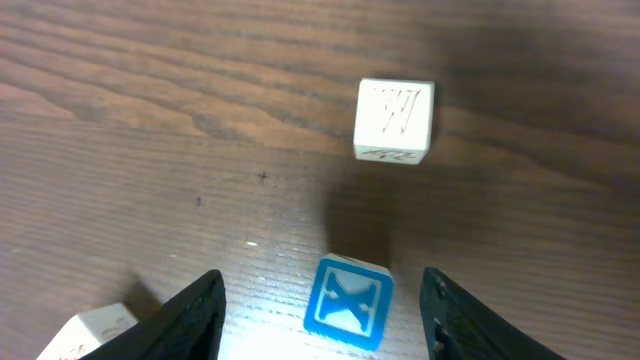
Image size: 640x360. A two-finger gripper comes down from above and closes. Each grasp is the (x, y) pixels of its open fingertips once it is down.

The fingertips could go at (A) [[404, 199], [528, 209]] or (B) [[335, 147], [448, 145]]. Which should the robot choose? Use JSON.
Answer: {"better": "B", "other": "misses"}

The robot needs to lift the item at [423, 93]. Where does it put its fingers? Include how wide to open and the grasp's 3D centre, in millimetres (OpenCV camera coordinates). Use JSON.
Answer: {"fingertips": [[335, 126], [448, 135]], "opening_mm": 54, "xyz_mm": [36, -23, 157]}

